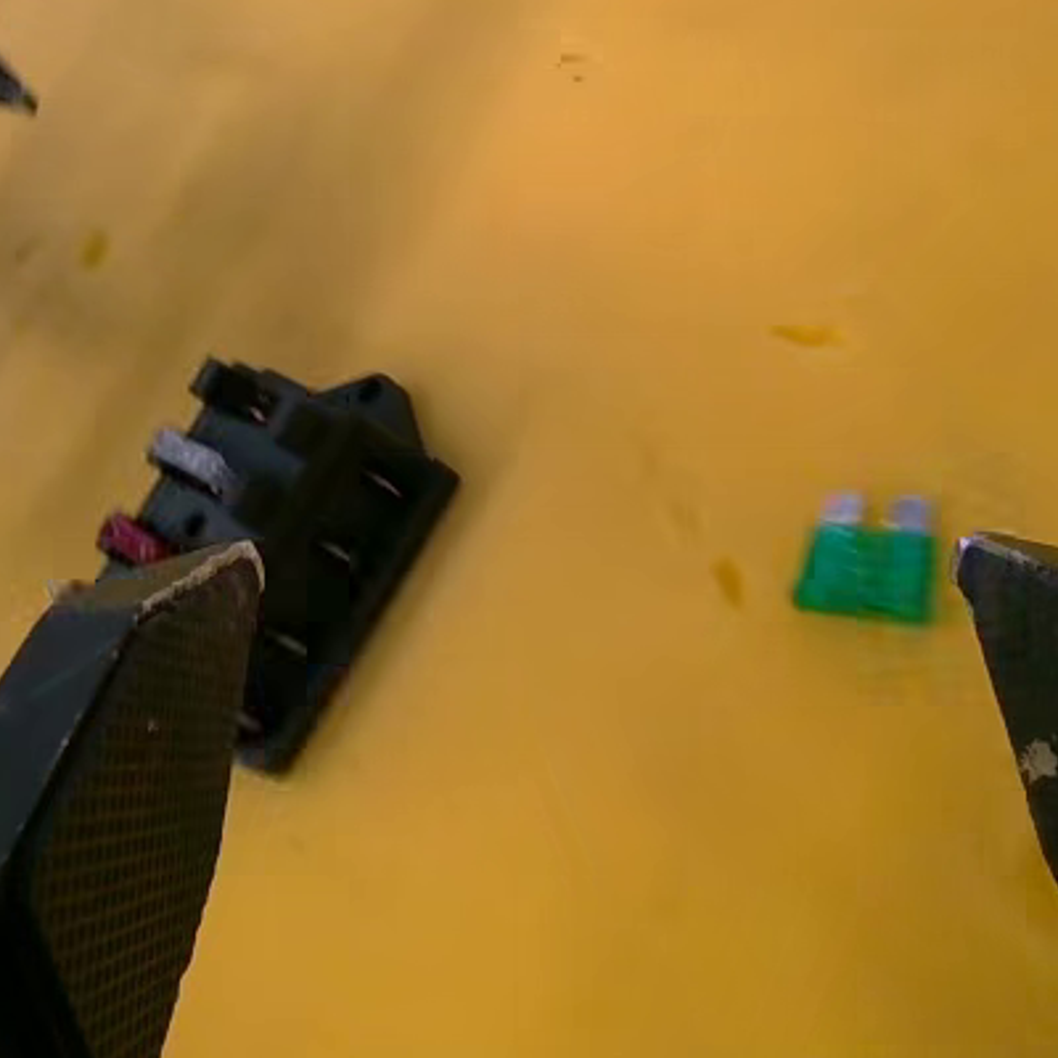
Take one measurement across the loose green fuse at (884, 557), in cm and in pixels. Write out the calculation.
True size ≈ 1.7 cm
Opposite edges: (806, 550), (935, 562)
Size in pixels = √((935 - 806)² + (562 - 550)²) = 130 px
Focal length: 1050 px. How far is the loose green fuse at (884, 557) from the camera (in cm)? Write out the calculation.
Distance = focal length · true size / size in pixels = 1050 · 1.7 / 130 = 13.7 cm
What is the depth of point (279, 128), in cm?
26.9
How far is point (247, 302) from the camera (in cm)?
24.8
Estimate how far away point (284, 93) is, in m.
0.273
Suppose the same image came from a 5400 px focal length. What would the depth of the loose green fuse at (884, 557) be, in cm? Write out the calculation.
Distance = focal length · true size / size in pixels = 5400 · 1.7 / 130 = 70.6 cm
